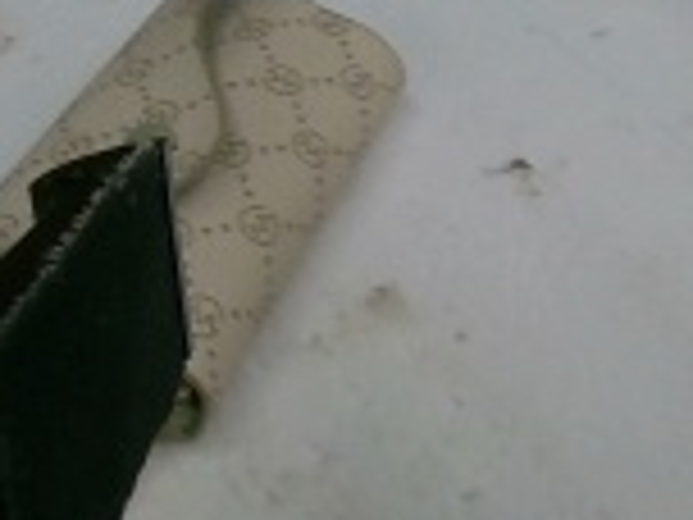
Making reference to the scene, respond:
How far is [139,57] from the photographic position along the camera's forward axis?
22.4cm

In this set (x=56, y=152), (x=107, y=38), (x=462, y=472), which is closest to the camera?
(x=462, y=472)

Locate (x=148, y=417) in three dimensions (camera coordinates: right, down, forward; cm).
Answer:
(-1.9, 1.6, 10.2)

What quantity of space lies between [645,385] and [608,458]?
0.019 m

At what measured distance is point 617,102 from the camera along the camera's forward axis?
251mm

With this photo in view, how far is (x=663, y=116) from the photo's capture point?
0.247 metres

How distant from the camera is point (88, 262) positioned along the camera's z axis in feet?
0.300

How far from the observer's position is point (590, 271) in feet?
0.712

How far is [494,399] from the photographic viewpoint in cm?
19.8

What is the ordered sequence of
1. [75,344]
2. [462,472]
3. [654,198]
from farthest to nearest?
1. [654,198]
2. [462,472]
3. [75,344]

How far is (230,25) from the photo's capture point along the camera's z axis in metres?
0.235

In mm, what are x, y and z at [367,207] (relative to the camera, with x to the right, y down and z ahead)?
(5, -12, 232)

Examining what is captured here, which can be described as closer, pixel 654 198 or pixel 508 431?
pixel 508 431

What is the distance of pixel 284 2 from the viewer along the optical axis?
0.791ft

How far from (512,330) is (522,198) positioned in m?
0.038

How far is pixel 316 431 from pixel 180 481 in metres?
0.027

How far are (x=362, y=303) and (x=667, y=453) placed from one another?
0.071 m

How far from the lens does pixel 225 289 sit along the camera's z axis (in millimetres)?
194

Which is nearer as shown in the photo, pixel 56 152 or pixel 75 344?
pixel 75 344

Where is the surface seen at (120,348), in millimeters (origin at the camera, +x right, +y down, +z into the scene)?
(-21, 8, 97)

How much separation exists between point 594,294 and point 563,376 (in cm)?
2.3

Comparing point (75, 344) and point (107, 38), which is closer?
point (75, 344)

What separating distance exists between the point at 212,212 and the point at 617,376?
0.088 metres
